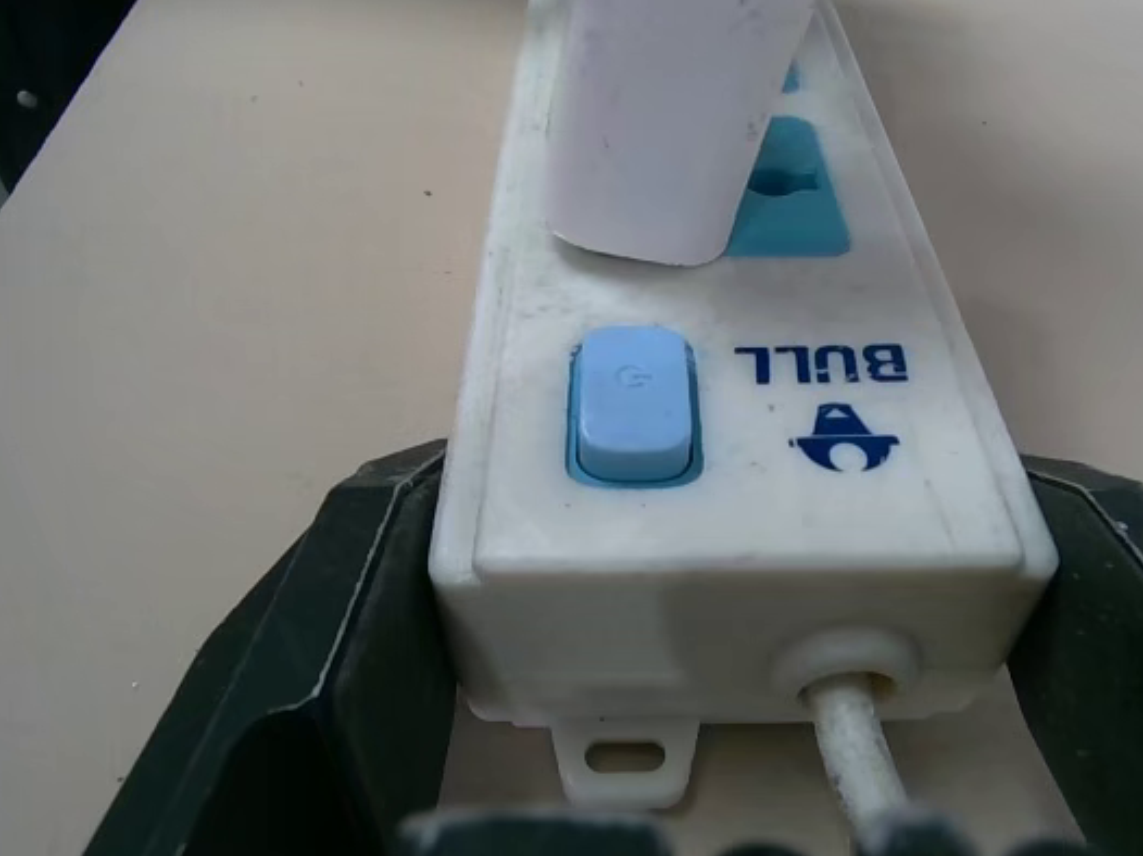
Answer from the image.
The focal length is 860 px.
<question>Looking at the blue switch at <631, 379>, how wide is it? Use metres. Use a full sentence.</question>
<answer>For the blue switch at <631, 379>, the width is 0.011 metres.</answer>
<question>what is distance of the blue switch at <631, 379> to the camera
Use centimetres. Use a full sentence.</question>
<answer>The camera is separated from the blue switch at <631, 379> by 8.0 centimetres.</answer>
